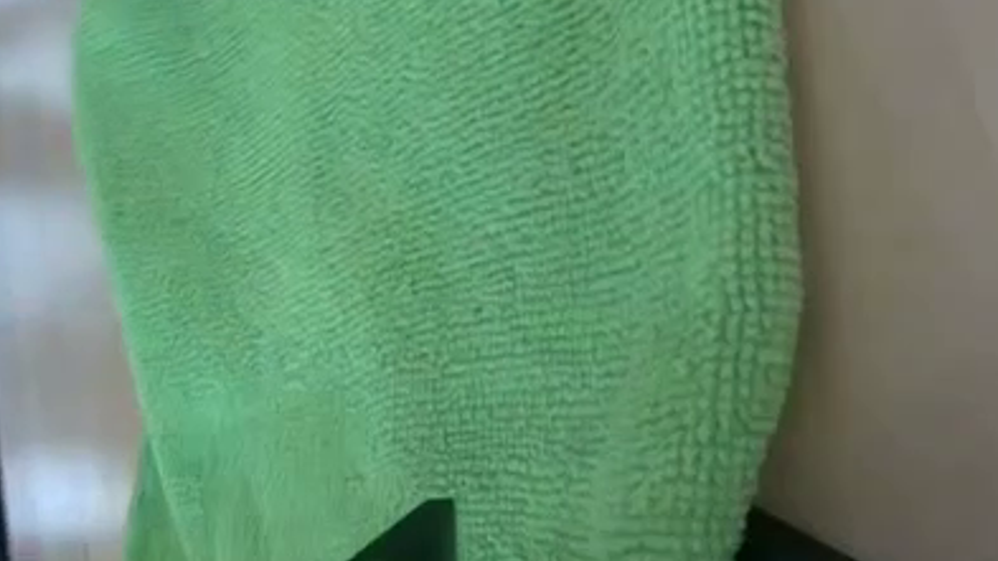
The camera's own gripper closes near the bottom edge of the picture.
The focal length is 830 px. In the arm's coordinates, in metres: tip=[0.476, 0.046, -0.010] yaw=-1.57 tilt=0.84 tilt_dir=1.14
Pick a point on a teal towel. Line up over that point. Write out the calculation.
Teal towel: pixel (440, 153)
Going straight down, the gripper lands at: (608, 541)
Gap right in the picture ≈ -0.033 m
Gap up in the picture ≈ 0.056 m
Picture right, in the arm's axes = (cos(yaw), sin(yaw)) = (cos(-1.57), sin(-1.57)) = (0.001, -1.000)
Picture up, in the arm's axes = (-sin(yaw), cos(yaw)) = (1.000, 0.001)
Move = gap right × picture right + gap up × picture up = -0.033 × (0.001, -1.000) + 0.056 × (1.000, 0.001) = (0.056, 0.033) m
Goal = tip + move = (0.476, 0.046) + (0.056, 0.033) = (0.532, 0.079) m
Distance to move = √(0.056² + 0.033²) = 0.065 m
Lined up already (within 0.02 m)? 0.065 ≥ 0.02, so no
